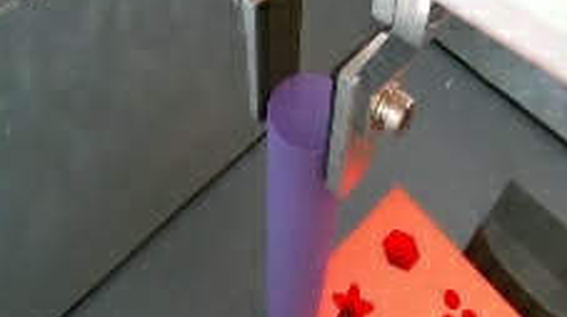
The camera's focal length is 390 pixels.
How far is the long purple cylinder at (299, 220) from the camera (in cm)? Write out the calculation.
Actual size ~ 3.0 cm
Edges: (268, 220), (333, 221)
Size in pixels = sqrt((333 - 268)**2 + (221 - 220)**2) = 65 px
Distance = focal length * actual size / size in pixels = 390 * 3.0 / 65 = 18.0 cm
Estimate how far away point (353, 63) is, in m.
0.123
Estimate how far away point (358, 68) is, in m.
0.121
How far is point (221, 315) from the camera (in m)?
0.402
